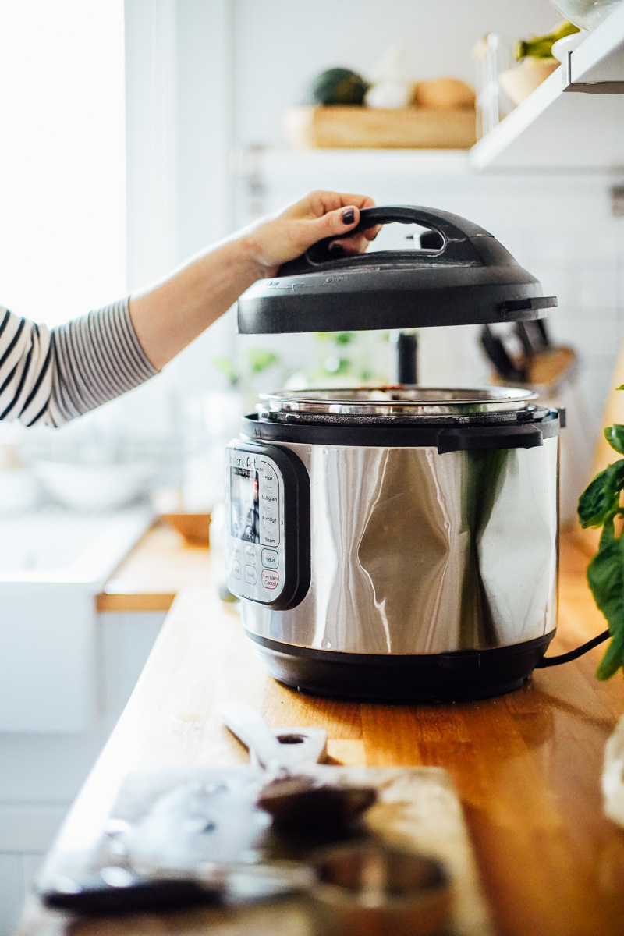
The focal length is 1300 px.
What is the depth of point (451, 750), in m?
1.243
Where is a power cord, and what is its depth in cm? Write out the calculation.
Location: (572, 652)
Opposite edges: (536, 668), (610, 635)
Size in pixels = √((610 − 536)² + (668 − 635)²) = 81 px
Real size ≈ 8.6 cm
Depth = focal length × real size ÷ size in pixels = 1300 × 8.6 ÷ 81 = 138.0 cm
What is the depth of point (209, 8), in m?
2.405
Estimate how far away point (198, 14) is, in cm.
240.4
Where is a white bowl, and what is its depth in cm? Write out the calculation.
Location: (94, 483)
Opposite edges: (41, 482), (146, 483)
Size in pixels = √((146 − 41)² + (483 − 482)²) = 105 px
Real size ≈ 19.8 cm
Depth = focal length × real size ÷ size in pixels = 1300 × 19.8 ÷ 105 = 245.1 cm
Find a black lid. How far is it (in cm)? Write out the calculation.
Location: (395, 284)
Opposite edges: (239, 300), (530, 275)
Size in pixels = √((530 − 239)² + (300 − 275)²) = 292 px
Real size ≈ 28.4 cm
Depth = focal length × real size ÷ size in pixels = 1300 × 28.4 ÷ 292 = 126.4 cm
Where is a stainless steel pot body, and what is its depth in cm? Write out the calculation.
Location: (425, 549)
Opposite edges: (242, 603), (557, 519)
Size in pixels = √((557 − 242)² + (603 − 519)²) = 326 px
Real size ≈ 32.0 cm
Depth = focal length × real size ÷ size in pixels = 1300 × 32.0 ÷ 326 = 127.6 cm
